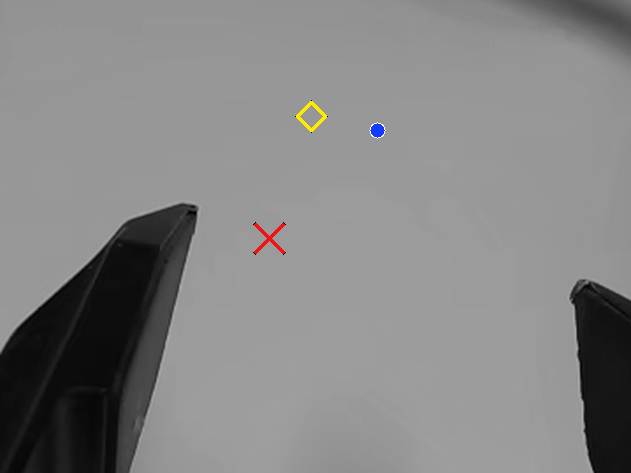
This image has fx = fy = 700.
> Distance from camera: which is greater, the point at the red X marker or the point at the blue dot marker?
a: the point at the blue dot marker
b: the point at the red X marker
a: the point at the blue dot marker
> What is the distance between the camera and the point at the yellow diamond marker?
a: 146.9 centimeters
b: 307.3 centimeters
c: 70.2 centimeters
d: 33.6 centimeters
d: 33.6 centimeters
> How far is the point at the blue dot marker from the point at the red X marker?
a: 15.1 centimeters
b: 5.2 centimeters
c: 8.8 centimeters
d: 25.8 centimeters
c: 8.8 centimeters
